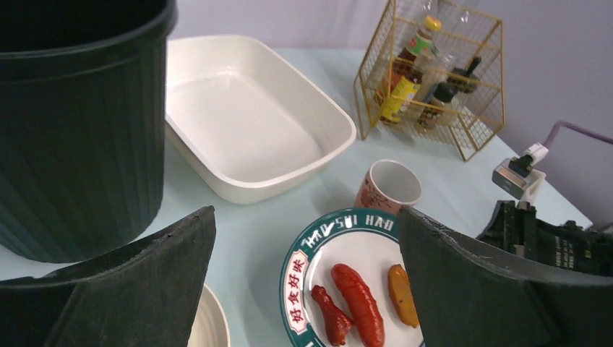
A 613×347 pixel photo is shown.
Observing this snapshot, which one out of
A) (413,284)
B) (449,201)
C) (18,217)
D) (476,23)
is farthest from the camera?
(476,23)

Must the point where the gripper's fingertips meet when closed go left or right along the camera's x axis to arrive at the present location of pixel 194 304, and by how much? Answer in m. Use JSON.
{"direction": "left", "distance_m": 0.044}

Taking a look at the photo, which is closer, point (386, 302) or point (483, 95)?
point (386, 302)

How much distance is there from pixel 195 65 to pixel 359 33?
52.0cm

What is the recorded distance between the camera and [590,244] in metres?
0.297

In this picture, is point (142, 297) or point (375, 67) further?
point (375, 67)

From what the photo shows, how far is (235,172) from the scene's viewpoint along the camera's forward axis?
500 millimetres

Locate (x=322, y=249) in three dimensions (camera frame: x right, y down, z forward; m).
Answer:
(0.017, 0.091, 0.371)

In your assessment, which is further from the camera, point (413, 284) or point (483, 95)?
point (483, 95)

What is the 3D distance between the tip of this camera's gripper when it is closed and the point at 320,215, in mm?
349

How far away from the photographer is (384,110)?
2.028 feet

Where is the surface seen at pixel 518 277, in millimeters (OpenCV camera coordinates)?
(45, 22, 66)

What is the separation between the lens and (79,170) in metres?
0.250

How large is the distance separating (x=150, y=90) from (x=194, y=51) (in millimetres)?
381

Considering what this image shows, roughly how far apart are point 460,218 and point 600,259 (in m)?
0.287

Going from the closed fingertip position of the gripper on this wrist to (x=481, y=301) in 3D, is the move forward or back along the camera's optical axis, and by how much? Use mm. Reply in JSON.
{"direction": "back", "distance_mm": 72}

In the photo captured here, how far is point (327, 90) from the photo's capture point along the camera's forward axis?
743 millimetres

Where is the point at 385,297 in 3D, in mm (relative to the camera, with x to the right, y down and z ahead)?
(89, 143, 358)

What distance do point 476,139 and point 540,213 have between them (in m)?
0.219

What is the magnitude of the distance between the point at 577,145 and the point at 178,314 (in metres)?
0.918

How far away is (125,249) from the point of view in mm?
94

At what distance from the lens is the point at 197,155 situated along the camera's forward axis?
1.319 ft

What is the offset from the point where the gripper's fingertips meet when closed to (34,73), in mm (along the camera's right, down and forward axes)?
(-155, -77, 27)

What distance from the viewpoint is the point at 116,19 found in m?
0.330

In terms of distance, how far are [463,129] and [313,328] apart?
0.611 metres

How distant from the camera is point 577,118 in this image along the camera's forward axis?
27.93 inches

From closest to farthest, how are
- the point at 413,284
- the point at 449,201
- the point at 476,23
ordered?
the point at 413,284 → the point at 449,201 → the point at 476,23
